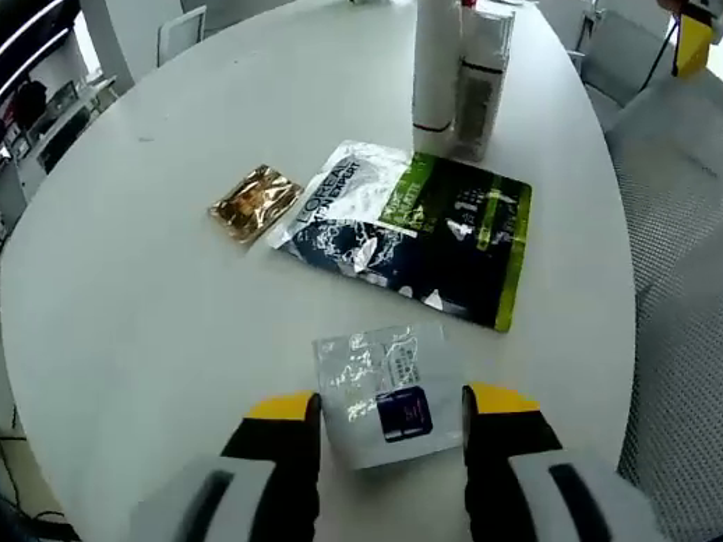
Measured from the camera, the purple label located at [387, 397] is 11.8 centimetres away.
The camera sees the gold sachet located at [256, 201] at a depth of 21.2 centimetres.
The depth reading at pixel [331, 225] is 19.0 centimetres.
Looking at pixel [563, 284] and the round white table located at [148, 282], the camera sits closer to pixel [563, 284].
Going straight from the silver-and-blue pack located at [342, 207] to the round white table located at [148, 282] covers 16.5 centimetres.
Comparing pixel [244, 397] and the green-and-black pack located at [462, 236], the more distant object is the green-and-black pack located at [462, 236].
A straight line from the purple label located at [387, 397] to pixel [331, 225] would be 11.4 centimetres long.
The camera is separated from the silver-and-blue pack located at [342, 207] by 19.6 centimetres.
